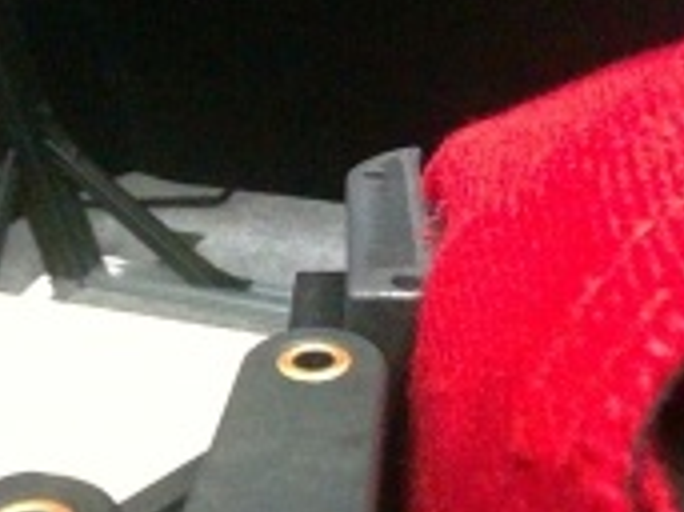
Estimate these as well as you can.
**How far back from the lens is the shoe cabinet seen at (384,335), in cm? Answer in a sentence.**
I don't see any shoe cabinet in this image.

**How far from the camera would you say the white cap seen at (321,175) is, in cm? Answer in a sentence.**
I can't tell, because I don't see any white cap.

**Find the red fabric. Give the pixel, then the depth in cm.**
(622,298), 6 cm

